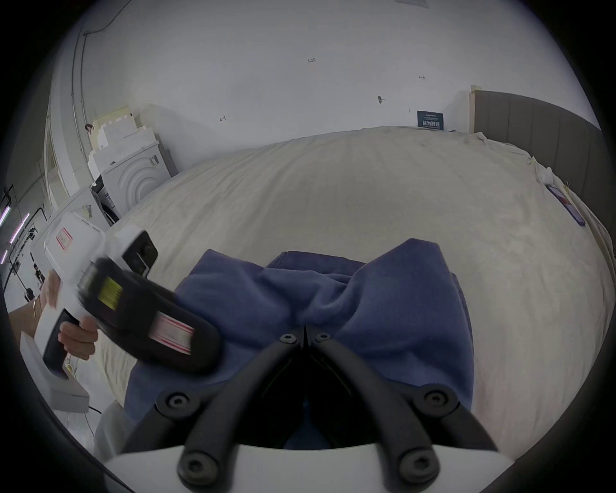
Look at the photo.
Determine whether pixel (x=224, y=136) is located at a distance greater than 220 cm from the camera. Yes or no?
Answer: No
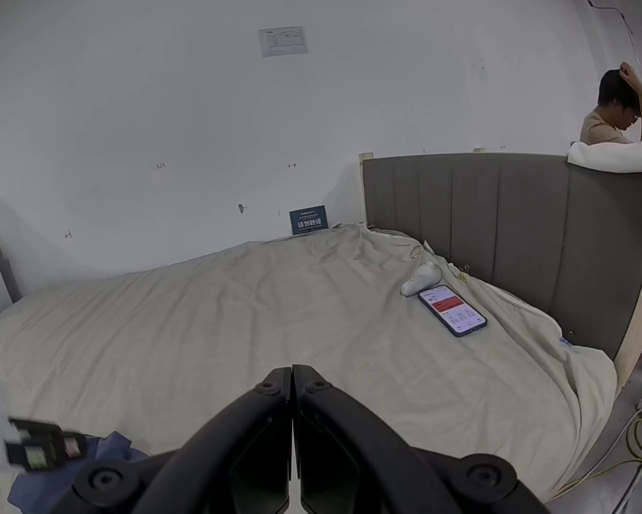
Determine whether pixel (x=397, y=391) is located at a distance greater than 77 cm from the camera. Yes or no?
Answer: No
